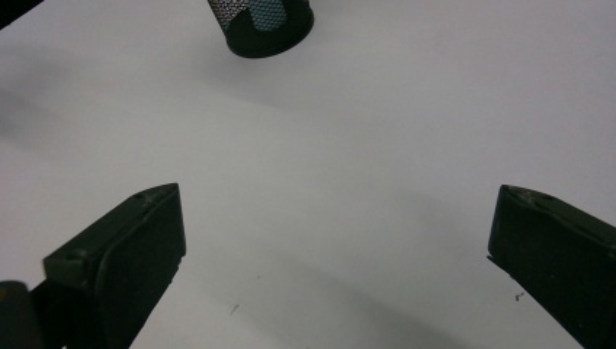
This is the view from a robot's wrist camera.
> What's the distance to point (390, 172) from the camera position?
about 18 centimeters
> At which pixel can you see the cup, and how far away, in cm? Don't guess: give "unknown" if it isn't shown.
(281, 32), 26 centimeters
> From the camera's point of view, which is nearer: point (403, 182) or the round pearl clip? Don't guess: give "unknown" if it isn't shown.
unknown
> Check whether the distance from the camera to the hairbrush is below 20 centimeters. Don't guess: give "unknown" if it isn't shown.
unknown
